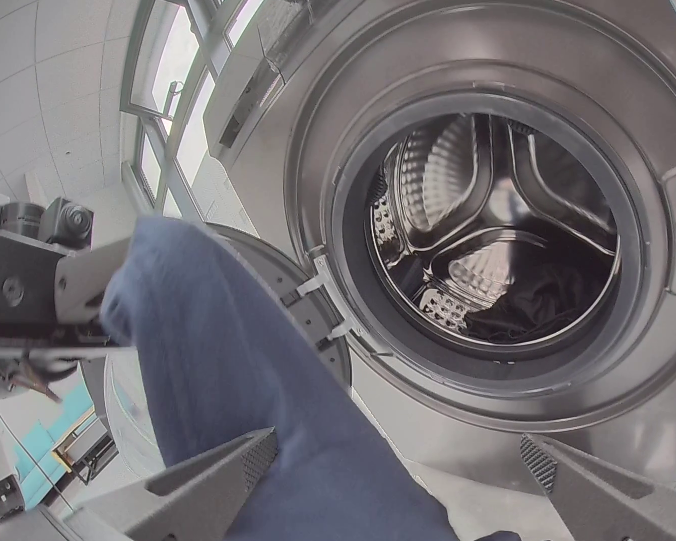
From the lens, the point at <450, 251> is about 54 centimeters away.
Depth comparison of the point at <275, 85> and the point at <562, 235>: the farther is the point at <562, 235>.
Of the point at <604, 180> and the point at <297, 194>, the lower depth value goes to the point at <604, 180>.
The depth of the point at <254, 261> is 34 centimeters.
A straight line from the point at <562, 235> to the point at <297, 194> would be 44 centimeters long.
